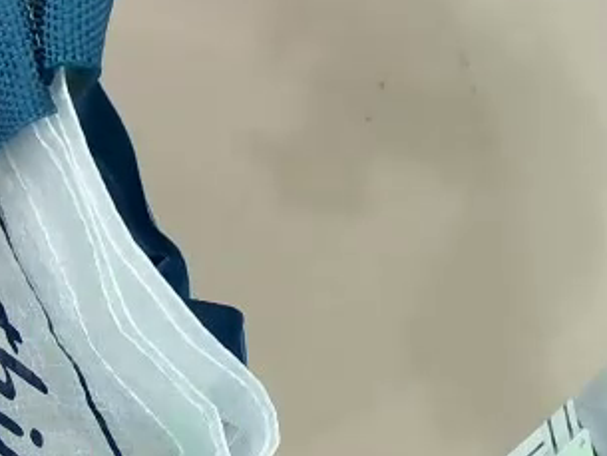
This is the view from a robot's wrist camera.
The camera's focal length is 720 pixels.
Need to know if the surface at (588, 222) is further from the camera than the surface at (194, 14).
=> yep
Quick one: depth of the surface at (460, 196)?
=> Approximately 542 mm.
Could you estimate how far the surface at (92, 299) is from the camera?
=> The surface at (92, 299) sits about 125 mm away.
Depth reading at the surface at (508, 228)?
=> It's 573 mm away.
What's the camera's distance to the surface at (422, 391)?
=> 519 mm.
